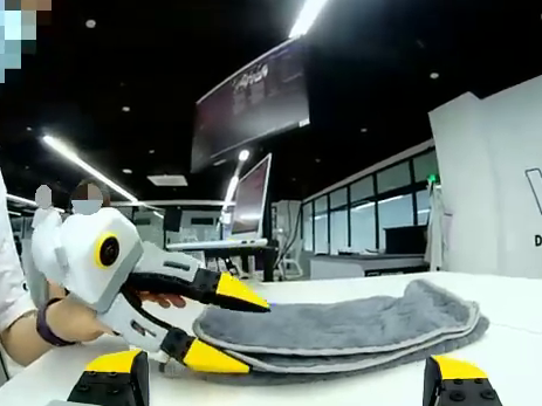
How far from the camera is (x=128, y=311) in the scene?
16.2 centimetres

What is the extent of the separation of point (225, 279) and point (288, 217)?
5203 millimetres

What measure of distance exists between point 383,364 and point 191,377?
175 millimetres

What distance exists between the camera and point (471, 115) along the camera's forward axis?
1967 mm

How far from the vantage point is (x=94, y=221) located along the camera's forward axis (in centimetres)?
14.9

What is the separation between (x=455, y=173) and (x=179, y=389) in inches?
117.90

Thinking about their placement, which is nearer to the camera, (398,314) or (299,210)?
(398,314)

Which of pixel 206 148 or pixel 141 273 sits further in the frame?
pixel 206 148

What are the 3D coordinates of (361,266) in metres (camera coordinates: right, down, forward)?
(0.868, 0.590, 2.210)

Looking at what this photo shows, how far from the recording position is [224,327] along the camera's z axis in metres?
0.211

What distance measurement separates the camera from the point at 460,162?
7.002 feet

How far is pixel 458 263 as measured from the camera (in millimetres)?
2013

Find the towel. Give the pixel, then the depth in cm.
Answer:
(349,328), 22.0 cm

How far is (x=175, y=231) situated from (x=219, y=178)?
6.531ft

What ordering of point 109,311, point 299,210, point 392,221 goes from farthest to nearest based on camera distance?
point 299,210 → point 392,221 → point 109,311

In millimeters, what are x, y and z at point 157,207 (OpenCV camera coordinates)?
(-2744, 29, 5565)

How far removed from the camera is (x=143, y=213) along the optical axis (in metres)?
5.492

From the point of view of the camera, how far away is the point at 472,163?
1982 millimetres
